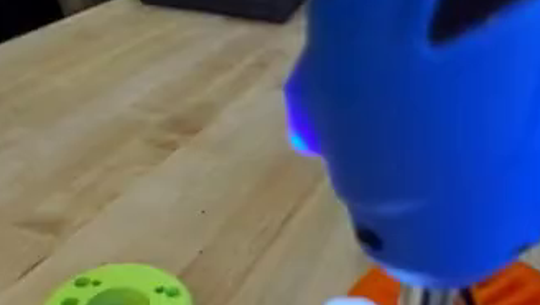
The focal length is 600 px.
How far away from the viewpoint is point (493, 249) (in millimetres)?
92

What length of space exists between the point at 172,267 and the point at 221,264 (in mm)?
35

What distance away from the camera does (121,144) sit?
1.882ft

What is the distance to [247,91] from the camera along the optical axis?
69.1 centimetres

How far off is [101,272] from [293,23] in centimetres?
59.1

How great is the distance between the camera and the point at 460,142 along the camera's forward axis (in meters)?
0.082

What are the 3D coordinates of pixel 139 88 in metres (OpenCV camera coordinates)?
(-0.143, -0.069, 0.680)

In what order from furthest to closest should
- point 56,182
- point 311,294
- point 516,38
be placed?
1. point 56,182
2. point 311,294
3. point 516,38

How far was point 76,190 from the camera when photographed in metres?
0.505

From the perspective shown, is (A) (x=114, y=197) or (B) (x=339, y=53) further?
(A) (x=114, y=197)

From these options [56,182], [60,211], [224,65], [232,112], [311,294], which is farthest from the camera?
[224,65]

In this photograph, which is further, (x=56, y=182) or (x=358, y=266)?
(x=56, y=182)

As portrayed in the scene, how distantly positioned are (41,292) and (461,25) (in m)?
0.384

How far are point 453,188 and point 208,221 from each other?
0.399 metres

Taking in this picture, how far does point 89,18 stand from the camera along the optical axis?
86.9cm

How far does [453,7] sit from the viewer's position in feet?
0.245

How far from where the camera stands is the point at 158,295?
37.2cm

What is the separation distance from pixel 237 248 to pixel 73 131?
0.237 meters

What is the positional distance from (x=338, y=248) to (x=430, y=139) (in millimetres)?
378

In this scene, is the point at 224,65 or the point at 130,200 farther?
the point at 224,65

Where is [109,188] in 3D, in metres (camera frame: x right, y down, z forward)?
(-0.134, 0.031, 0.510)

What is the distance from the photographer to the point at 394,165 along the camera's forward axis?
0.088m

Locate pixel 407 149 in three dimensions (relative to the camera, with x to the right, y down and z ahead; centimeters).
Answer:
(2.0, 0.0, 8.5)
